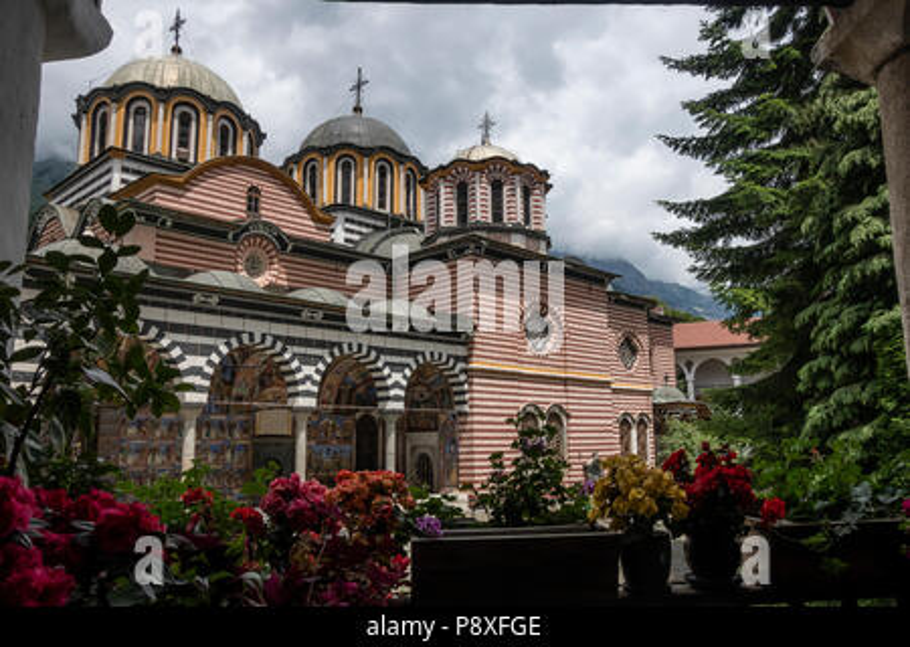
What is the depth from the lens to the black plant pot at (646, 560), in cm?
255.3
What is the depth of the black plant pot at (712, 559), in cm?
262.9
